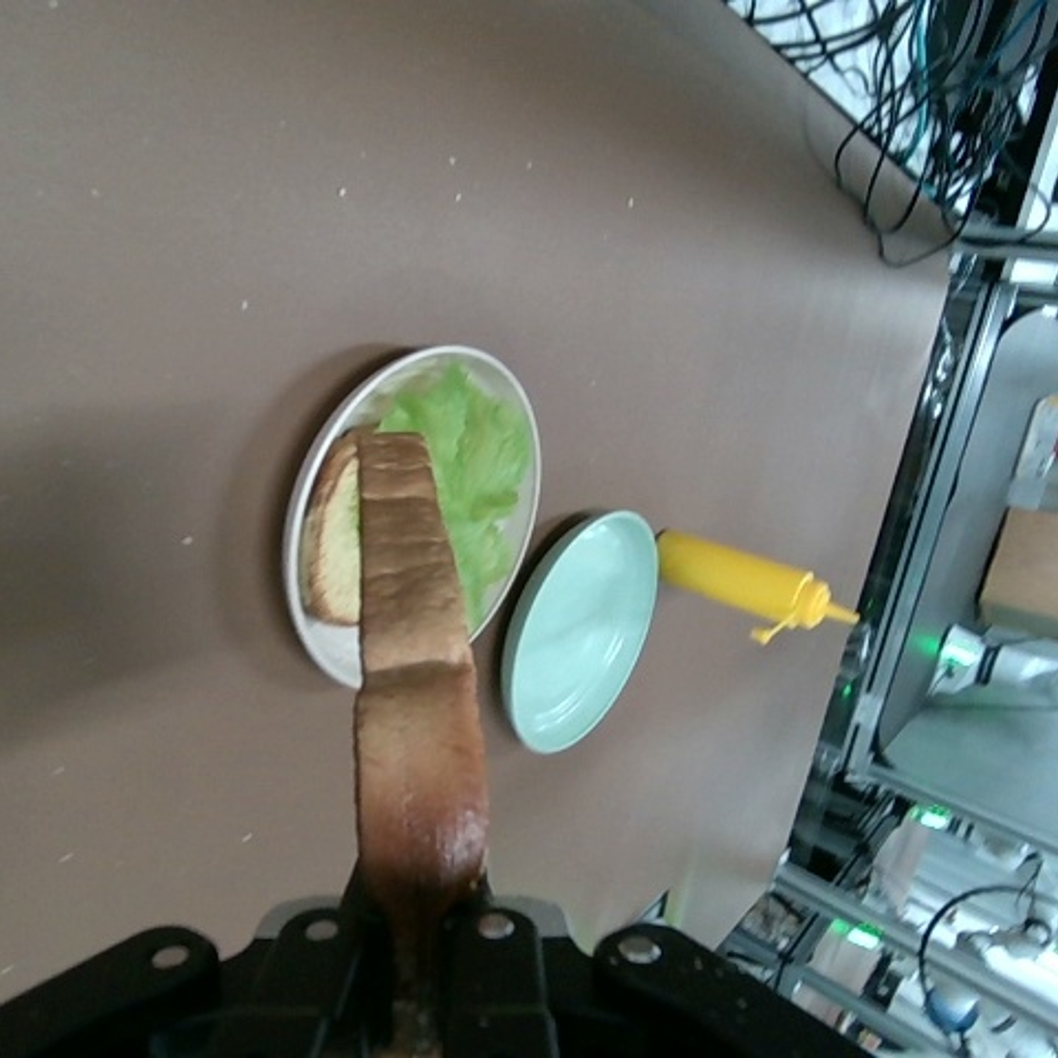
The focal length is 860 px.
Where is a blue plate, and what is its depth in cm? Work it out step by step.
Position in the image: (583, 618)
Opposite edges: (523, 739), (635, 515)
Size in the image = √((635 − 523)² + (739 − 515)²) = 250 px
Actual size ≈ 20.3 cm
Distance = focal length × actual size / size in the image = 860 × 20.3 / 250 = 69.8 cm
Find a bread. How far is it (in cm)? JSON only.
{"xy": [331, 516], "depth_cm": 42.8}
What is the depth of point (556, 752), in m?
0.767
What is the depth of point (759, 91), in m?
0.703
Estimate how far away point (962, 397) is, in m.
1.945
